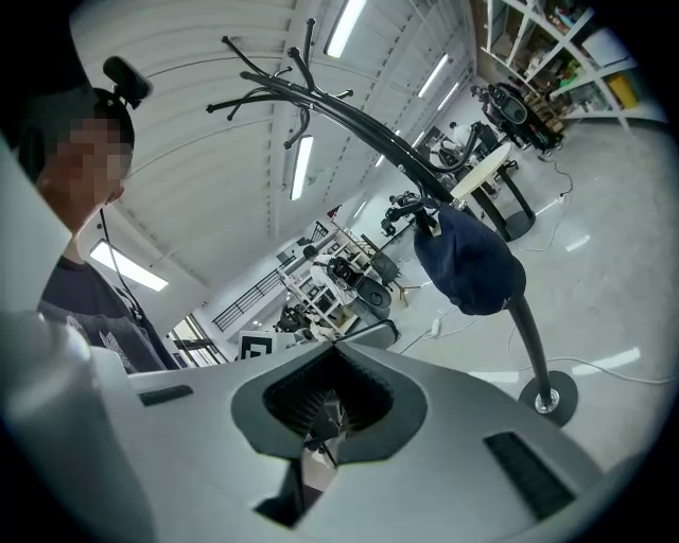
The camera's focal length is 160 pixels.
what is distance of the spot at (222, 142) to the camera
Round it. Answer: 4 feet
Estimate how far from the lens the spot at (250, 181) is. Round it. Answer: 7 feet
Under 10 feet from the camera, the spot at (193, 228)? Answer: yes
